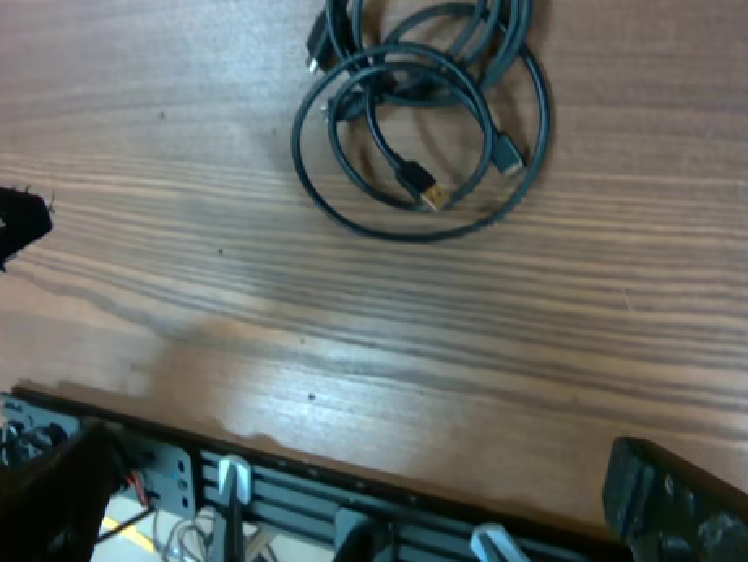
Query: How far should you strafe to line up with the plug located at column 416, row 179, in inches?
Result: Just about 1.0 inches to the right.
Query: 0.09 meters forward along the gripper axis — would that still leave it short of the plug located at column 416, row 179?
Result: Yes
